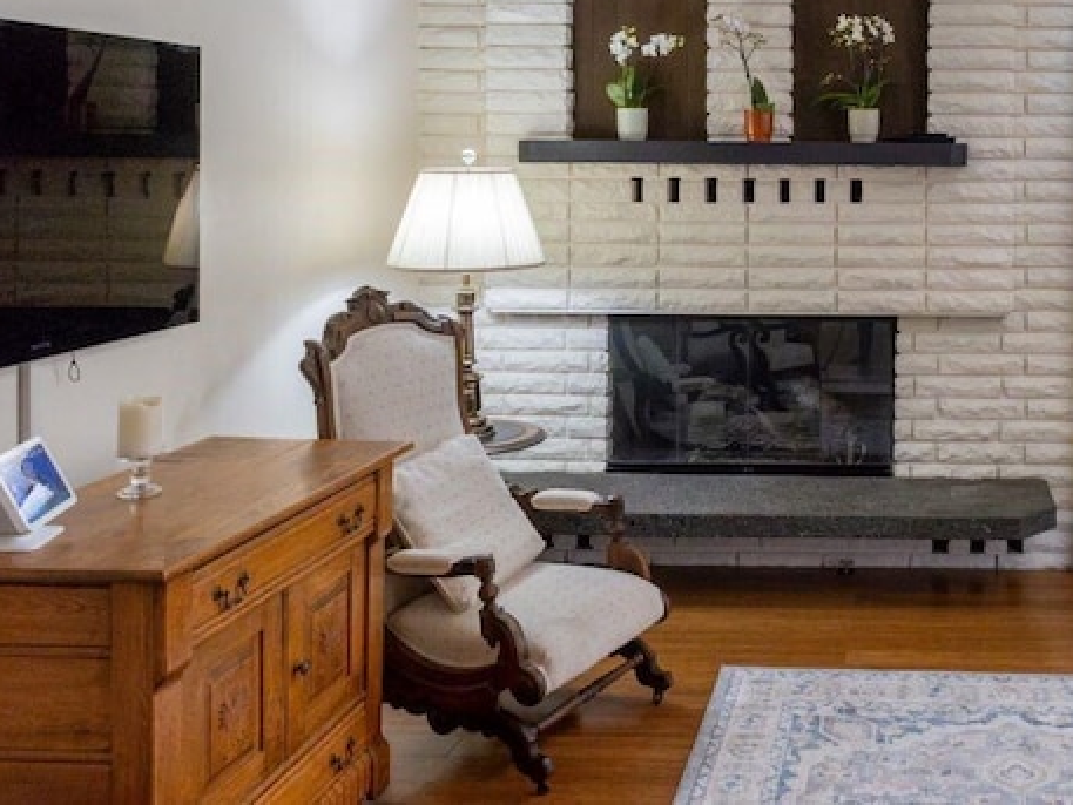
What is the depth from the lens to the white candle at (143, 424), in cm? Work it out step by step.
Edge pixels: (140, 396), (140, 460)
Actual span across the view ≈ 12.4 cm
Span in pixels = 460 - 396 = 64 px
Focal length ≈ 1480 px
Distance from the camera = focal length · actual span / span in pixels = 1480 · 12.4 / 64 = 286.8 cm
